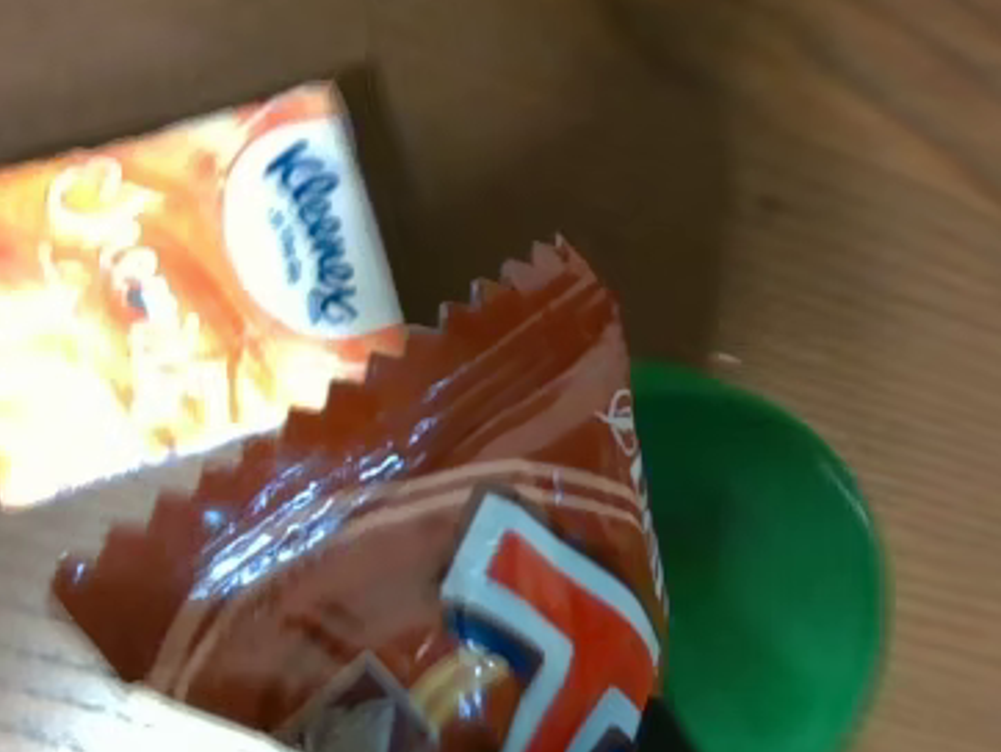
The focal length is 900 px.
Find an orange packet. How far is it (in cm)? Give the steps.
Position in the image: (150, 283)
Opposite edges: (104, 146), (192, 452)
Span in the image = √((192 - 104)² + (452 - 146)²) = 318 px
Real span ≈ 5.1 cm
Depth = focal length × real span / span in the image = 900 × 5.1 / 318 = 14.4 cm
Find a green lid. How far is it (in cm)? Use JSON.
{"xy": [759, 512], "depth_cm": 20.7}
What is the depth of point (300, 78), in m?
0.175
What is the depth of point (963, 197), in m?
0.210
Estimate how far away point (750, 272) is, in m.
0.200
